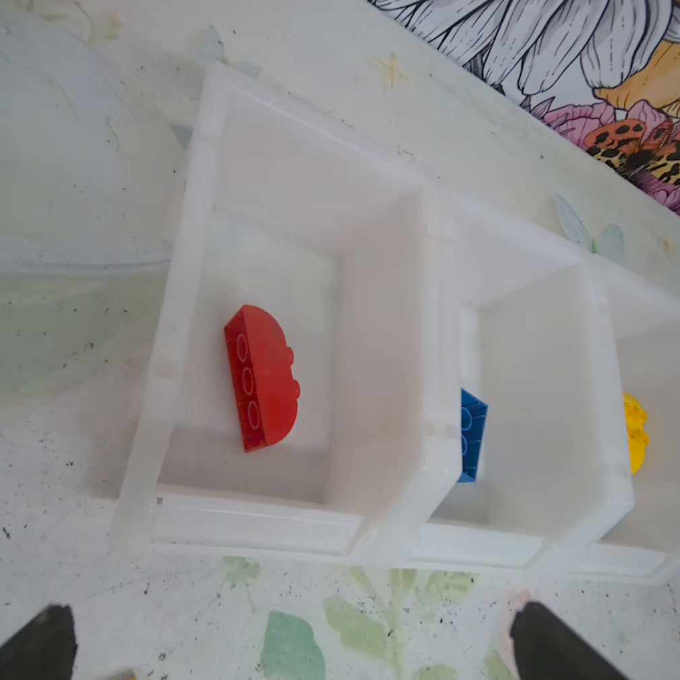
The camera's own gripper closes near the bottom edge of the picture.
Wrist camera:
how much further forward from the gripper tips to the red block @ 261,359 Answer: approx. 13.3 cm
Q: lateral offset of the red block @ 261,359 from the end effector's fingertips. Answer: left 1.4 cm
